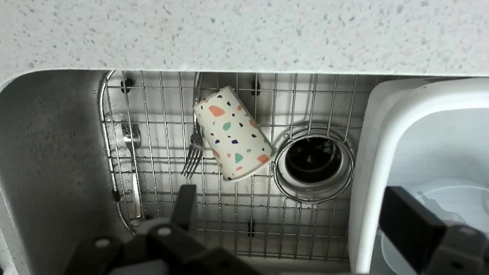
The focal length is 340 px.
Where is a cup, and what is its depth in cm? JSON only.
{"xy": [234, 135], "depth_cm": 43.6}
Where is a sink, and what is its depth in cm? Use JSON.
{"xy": [55, 144], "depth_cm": 44.2}
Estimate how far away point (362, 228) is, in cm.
35.8
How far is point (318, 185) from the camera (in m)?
0.582
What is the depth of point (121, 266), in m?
0.106
